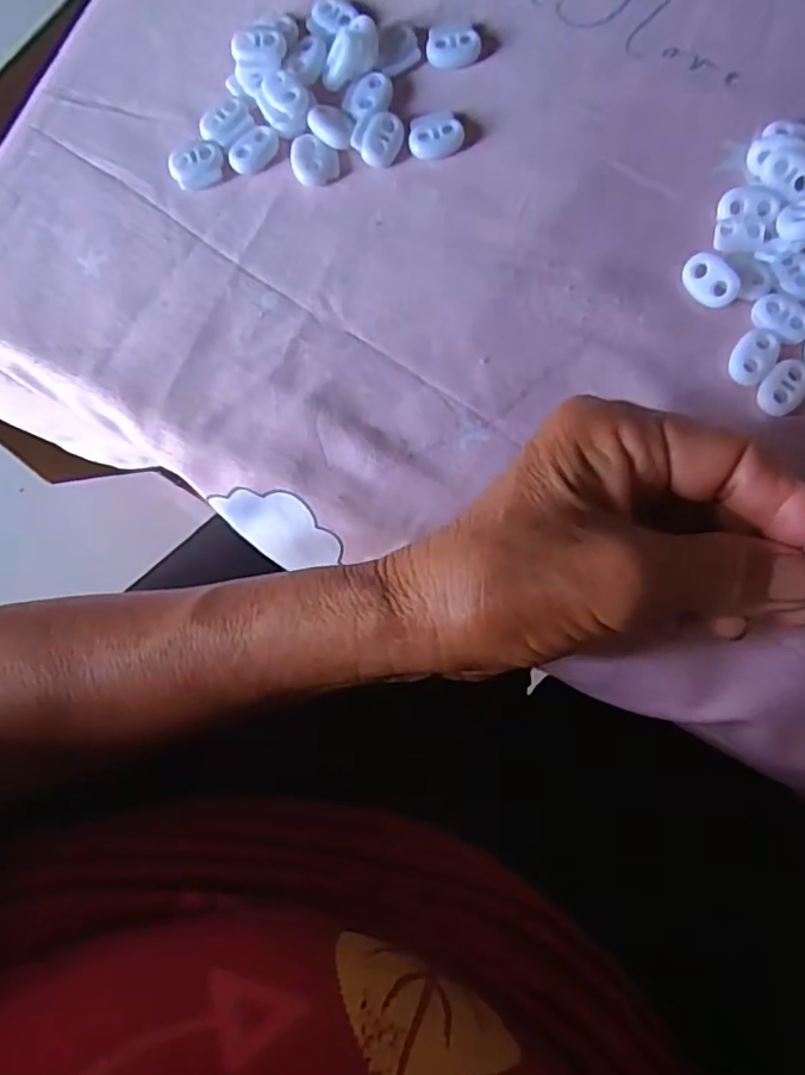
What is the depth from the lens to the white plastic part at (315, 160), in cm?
27.6
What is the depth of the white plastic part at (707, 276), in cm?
25.6
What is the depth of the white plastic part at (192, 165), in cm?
27.9
